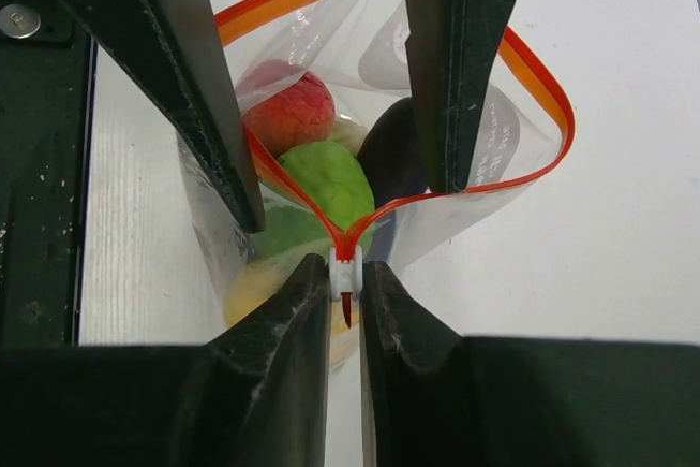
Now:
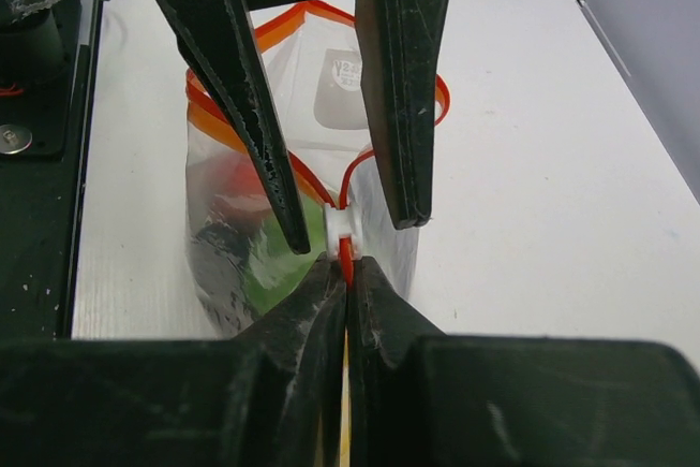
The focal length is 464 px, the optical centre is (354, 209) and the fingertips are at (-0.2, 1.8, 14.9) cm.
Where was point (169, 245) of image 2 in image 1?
[175, 154]
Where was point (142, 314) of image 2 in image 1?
[150, 212]
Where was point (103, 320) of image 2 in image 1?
[114, 215]
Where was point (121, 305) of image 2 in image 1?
[131, 202]
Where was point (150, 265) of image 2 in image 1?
[159, 167]
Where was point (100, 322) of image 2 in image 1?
[111, 217]
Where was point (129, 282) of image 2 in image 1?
[138, 181]
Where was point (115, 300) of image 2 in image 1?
[125, 197]
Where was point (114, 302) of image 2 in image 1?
[124, 199]
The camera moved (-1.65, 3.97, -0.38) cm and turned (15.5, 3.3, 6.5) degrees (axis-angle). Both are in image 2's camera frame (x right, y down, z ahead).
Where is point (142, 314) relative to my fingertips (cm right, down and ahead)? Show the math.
In image 1: (150, 212)
Lens distortion: small
Corrected for the turn = (150, 212) rotated by (-15.5, -3.3, -6.5) degrees = (116, 370)
Disparity in y = 370 - 314 = 56 px
Pixels from centre = 370 - 209 = 161 px
Depth = (focal length * move down - pixels from centre * move ahead) / disparity = (464 * 3.97 - 161 * (-0.38)) / 56 = (1842.08 - (-61.18)) / 56 = 1903.26 / 56 = 34.0 cm
Right of the camera = (x - centre x) * depth / focal length = (142 - 354) * 34.0 / 464 = -15.5 cm
Down from the camera = (y - centre y) * depth / focal length = (314 - 209) * 34.0 / 464 = 7.7 cm
Offset = (right, down, depth) - fingertips = (-15.5, 7.7, 34.0) - (-0.2, 1.8, 14.9) = (-15.3, 5.9, 19.1) cm
Would the fingertips close on that exact spot? no
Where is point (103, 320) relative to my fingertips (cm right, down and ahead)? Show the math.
In image 1: (114, 215)
Lens distortion: small
Corrected for the turn = (114, 215) rotated by (-15.5, -3.3, -6.5) degrees = (75, 378)
Disparity in y = 378 - 320 = 58 px
Pixels from centre = 378 - 209 = 169 px
Depth = (focal length * move down - pixels from centre * move ahead) / disparity = (464 * 3.97 - 169 * (-0.38)) / 58 = (1842.08 - (-64.22)) / 58 = 1906.3 / 58 = 32.9 cm
Right of the camera ≈ -18.0 cm
Down from the camera ≈ 7.9 cm
Offset = (right, down, depth) - fingertips = (-18.0, 7.9, 32.9) - (-0.2, 1.8, 14.9) = (-17.8, 6.1, 18.0) cm
Would the fingertips close on that exact spot? no
